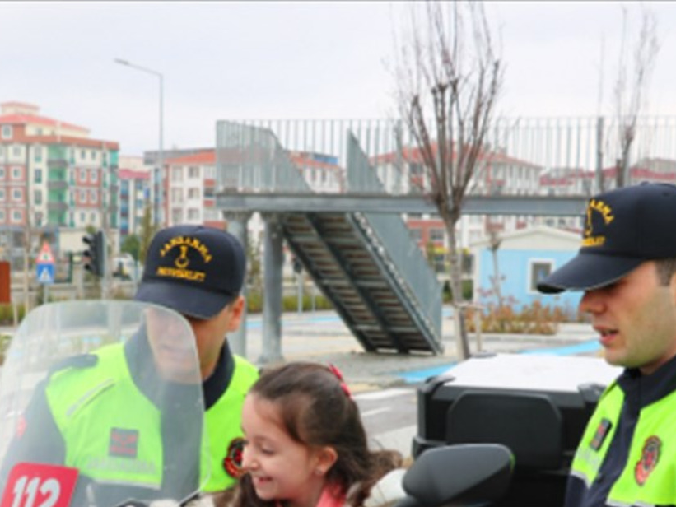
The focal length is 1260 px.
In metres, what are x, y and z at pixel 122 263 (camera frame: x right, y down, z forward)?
(-10.95, 0.52, 63.67)

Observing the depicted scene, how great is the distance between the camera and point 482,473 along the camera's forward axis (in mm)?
2445

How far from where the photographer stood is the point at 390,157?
2064 cm

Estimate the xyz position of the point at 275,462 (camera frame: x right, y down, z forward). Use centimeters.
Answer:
(-14, 45, 272)

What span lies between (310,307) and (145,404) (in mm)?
48444

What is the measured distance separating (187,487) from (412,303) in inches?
829

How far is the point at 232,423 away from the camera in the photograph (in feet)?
11.1

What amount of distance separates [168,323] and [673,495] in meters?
1.14

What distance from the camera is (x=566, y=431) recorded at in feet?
13.4

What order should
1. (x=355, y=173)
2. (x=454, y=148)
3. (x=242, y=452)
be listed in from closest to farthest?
(x=242, y=452)
(x=454, y=148)
(x=355, y=173)

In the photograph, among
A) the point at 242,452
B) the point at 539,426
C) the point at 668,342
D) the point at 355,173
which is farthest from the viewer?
the point at 355,173

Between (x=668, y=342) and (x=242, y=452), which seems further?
(x=242, y=452)

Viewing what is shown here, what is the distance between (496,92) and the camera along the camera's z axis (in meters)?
16.6

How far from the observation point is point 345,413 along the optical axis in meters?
2.79

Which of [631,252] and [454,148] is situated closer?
[631,252]

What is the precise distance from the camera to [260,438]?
2.75 meters

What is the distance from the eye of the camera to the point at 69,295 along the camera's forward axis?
42641 mm

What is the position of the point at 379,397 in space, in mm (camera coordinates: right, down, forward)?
(607, 2091, 18238)

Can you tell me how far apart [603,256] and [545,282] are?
158mm

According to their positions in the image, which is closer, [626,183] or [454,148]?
[454,148]

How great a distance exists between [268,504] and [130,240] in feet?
246

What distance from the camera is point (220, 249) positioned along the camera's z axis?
11.3ft

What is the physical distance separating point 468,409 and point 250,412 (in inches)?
63.2
